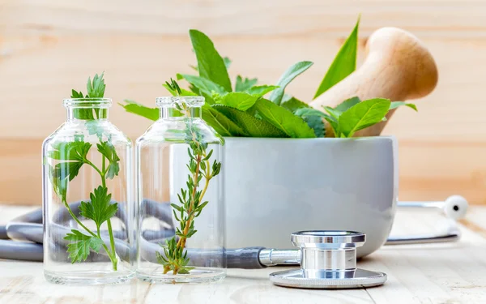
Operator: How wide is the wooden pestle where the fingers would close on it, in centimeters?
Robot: 3.3
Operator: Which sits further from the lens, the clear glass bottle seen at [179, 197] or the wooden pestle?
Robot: wooden pestle
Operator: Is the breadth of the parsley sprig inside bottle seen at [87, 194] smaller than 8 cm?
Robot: Yes
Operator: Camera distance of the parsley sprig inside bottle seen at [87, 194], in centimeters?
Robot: 45.6
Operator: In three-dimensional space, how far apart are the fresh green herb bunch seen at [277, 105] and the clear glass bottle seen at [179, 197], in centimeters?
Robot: 6.3
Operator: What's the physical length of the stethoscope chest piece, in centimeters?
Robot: 4.4
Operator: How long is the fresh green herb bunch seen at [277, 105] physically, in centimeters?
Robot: 12.6
